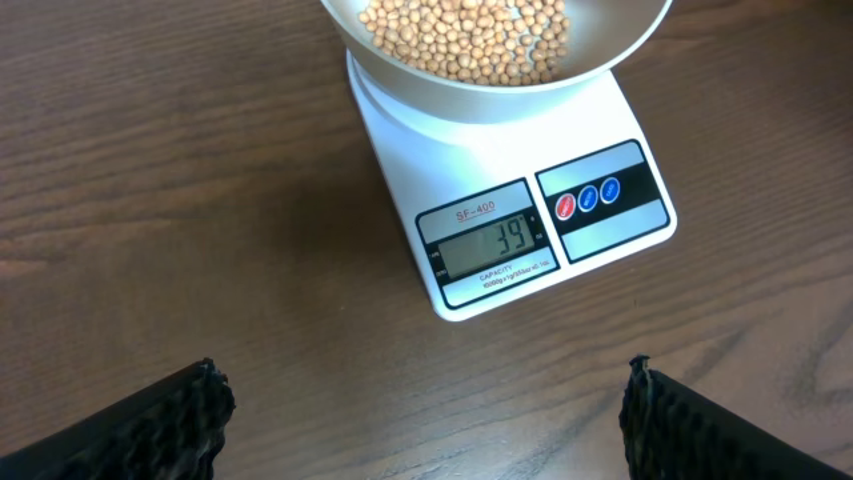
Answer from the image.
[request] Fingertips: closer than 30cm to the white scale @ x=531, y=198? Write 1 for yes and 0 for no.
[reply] 1
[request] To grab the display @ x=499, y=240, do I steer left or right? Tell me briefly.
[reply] Right for the display @ x=499, y=240.
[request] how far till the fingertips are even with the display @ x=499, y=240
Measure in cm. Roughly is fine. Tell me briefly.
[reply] 14cm.
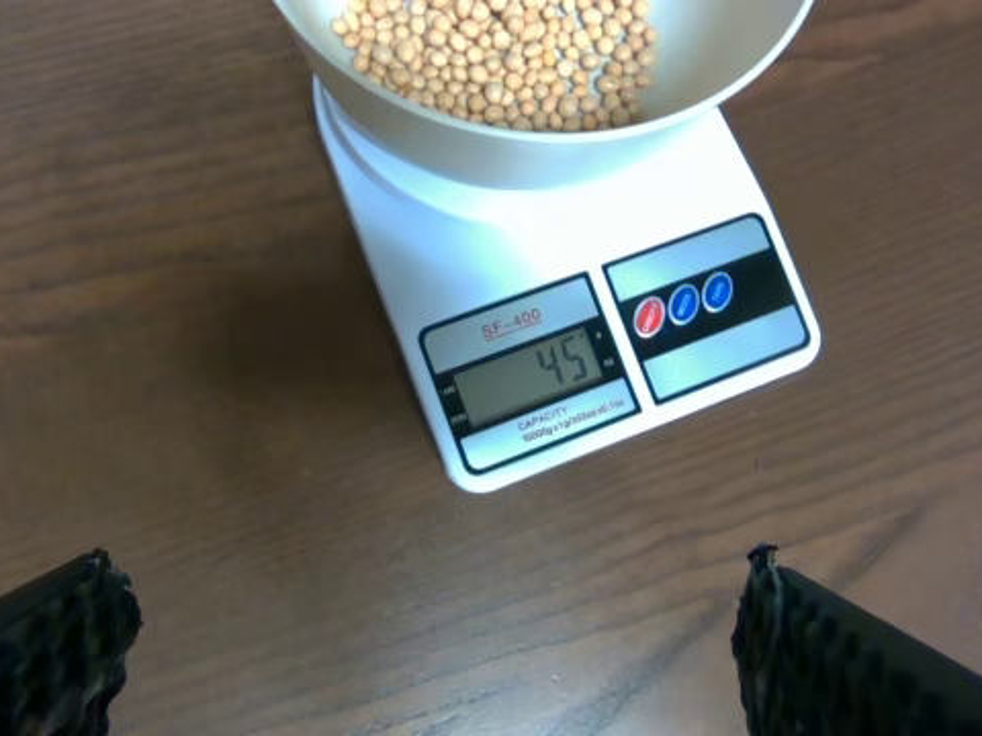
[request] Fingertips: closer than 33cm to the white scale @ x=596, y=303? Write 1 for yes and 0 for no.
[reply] 1
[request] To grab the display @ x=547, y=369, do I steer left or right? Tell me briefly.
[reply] Right for the display @ x=547, y=369.
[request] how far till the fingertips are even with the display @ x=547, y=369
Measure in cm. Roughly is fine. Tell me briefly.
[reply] 14cm.
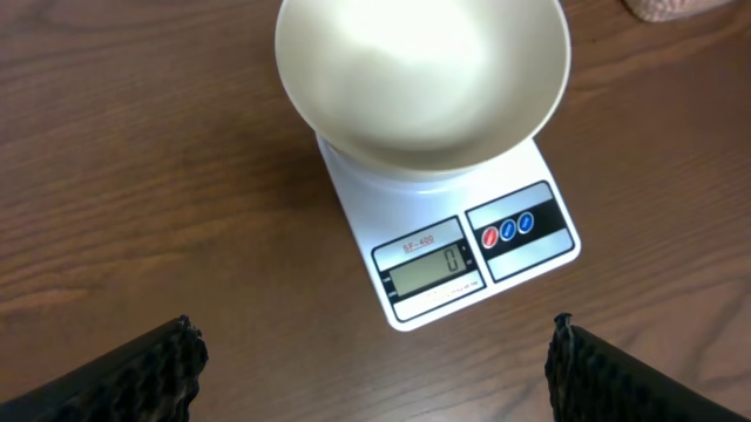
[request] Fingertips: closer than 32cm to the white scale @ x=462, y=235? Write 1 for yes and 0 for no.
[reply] 1
